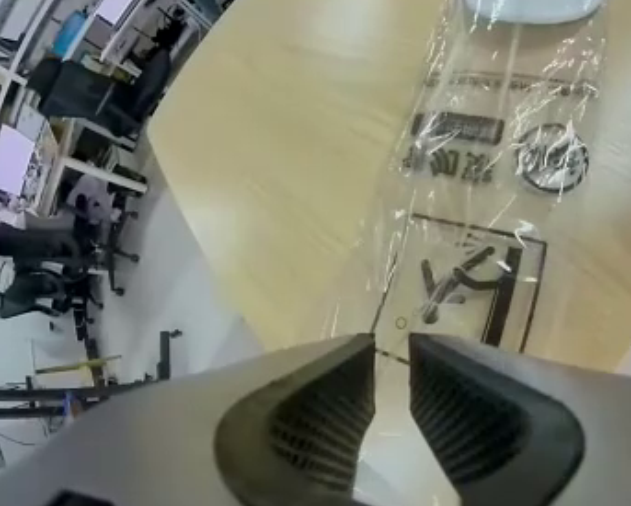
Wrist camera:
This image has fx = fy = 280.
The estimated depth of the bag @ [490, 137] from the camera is 12.1 centimetres.
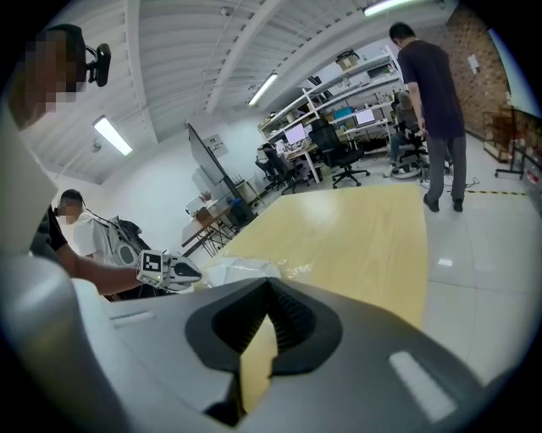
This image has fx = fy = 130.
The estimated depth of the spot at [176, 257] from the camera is 35.3 centimetres.
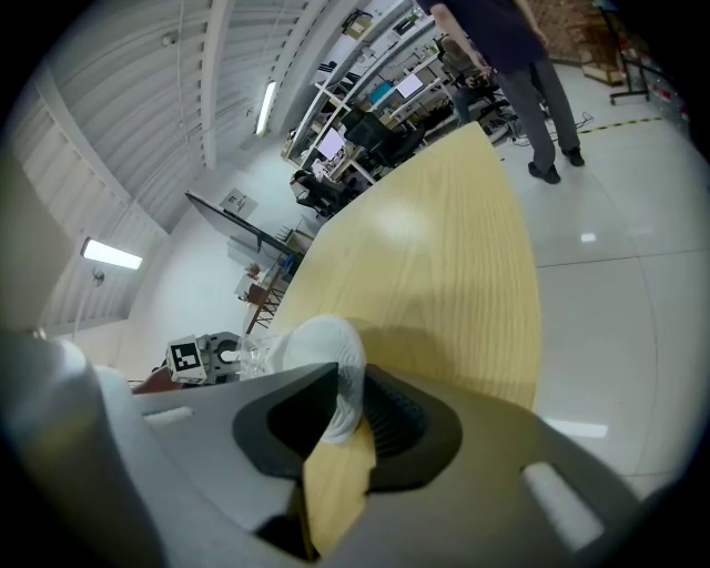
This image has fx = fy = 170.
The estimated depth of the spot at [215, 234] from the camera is 249.8 centimetres.
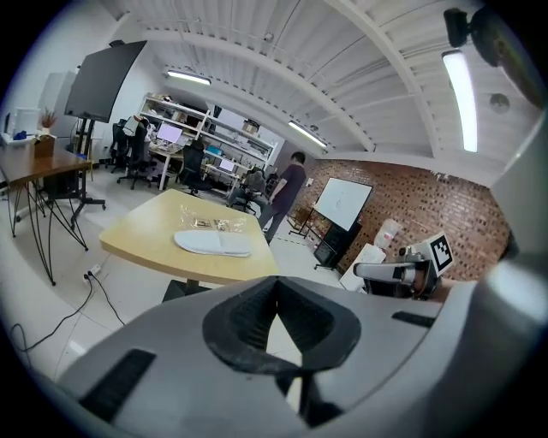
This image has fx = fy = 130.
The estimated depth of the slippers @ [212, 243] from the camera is 41.9 centimetres.
